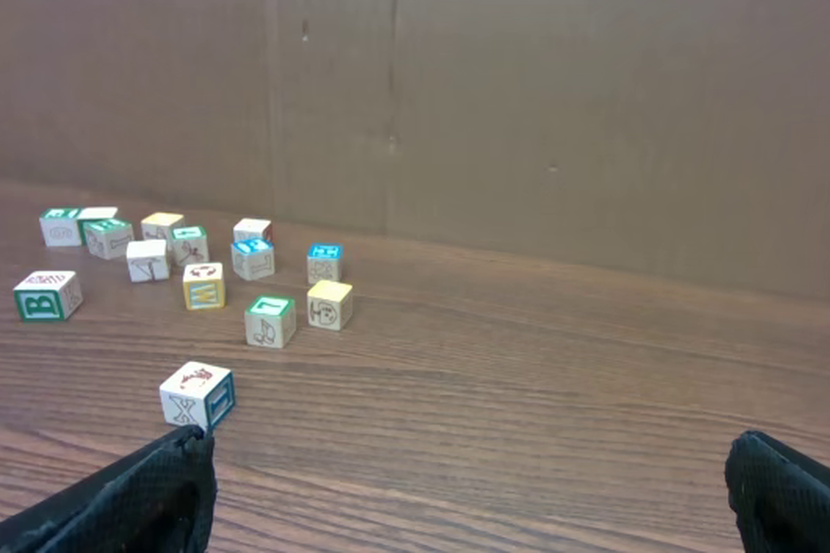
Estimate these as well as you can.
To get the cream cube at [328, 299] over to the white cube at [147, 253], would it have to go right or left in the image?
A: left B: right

A

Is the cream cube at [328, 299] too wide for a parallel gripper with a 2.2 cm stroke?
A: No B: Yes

B

